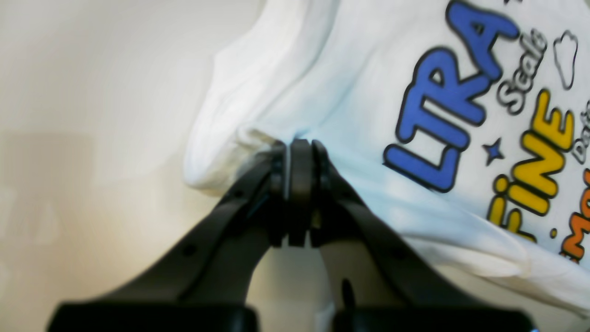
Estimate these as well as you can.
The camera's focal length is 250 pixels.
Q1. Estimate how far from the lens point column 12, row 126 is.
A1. About 15.5 cm.

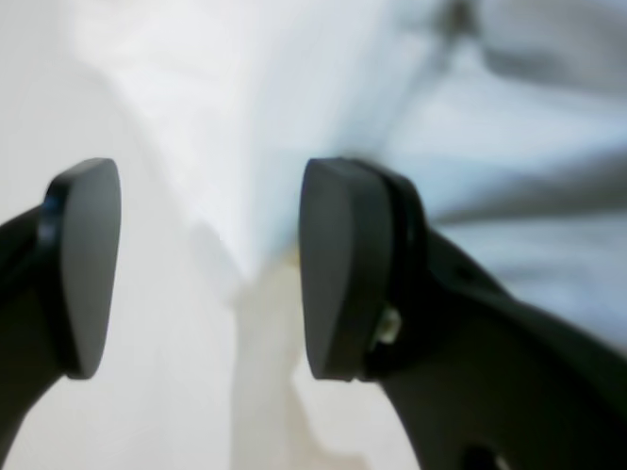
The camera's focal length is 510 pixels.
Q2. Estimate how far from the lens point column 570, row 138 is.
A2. About 13.3 cm.

